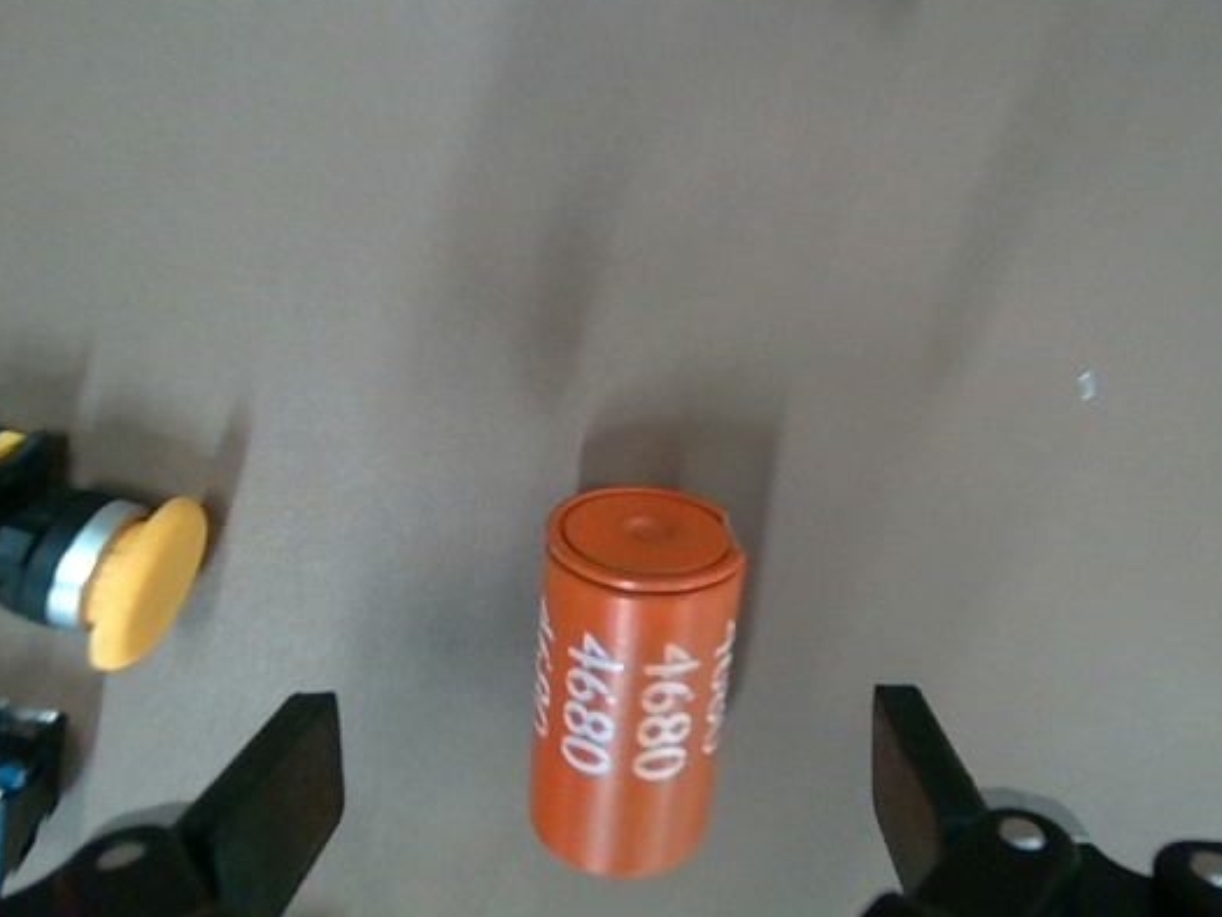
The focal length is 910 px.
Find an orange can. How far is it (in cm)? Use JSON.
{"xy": [643, 578], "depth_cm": 18.7}
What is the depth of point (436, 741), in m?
0.24
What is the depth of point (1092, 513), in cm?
24.0
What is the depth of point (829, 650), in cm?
24.5
